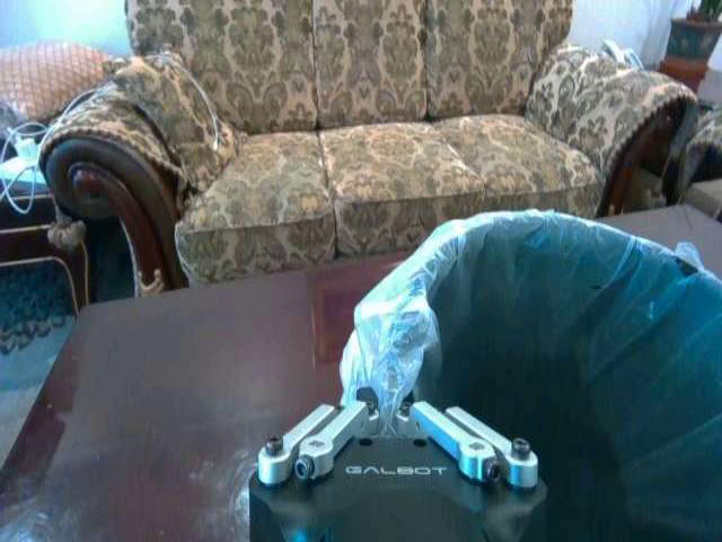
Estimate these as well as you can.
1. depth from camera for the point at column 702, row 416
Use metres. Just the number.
0.211
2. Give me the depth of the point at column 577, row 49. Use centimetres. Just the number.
176.9
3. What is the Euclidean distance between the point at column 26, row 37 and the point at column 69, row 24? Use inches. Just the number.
7.4
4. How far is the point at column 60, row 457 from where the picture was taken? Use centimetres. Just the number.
57.4
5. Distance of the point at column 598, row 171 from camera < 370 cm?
Yes.
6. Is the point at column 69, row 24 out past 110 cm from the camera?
Yes.
